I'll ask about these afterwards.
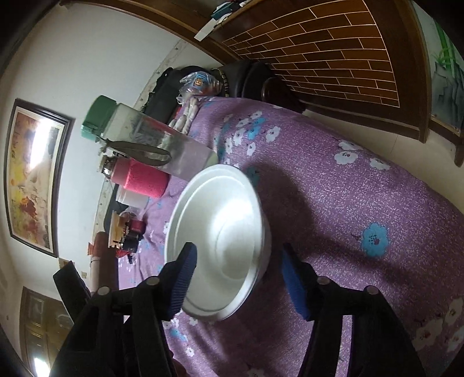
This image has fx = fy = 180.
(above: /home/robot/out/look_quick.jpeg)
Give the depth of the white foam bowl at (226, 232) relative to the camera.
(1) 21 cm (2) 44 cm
(1)
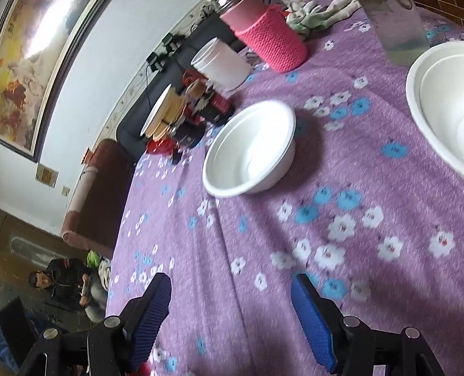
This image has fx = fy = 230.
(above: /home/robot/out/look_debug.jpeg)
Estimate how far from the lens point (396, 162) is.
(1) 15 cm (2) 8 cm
(1)
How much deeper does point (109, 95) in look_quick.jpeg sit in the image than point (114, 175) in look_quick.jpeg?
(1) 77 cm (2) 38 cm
(1)
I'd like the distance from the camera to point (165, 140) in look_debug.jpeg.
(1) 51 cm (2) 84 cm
(1)
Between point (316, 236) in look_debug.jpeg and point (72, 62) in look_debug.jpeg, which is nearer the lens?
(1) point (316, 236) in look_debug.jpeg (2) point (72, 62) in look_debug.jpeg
(1)
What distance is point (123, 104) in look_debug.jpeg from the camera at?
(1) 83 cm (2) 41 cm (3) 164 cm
(3)
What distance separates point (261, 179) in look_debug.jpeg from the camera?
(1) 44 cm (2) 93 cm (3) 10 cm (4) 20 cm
(4)
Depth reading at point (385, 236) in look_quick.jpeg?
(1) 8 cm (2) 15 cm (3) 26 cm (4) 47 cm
(1)
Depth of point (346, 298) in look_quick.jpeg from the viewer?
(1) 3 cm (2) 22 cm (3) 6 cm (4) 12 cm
(3)
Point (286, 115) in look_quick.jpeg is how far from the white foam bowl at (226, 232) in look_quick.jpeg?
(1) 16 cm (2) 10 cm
(1)
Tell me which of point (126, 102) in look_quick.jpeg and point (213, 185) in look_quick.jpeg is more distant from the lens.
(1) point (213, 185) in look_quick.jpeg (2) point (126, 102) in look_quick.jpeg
(2)
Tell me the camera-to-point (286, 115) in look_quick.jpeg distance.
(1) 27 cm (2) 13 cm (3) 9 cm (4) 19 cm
(4)
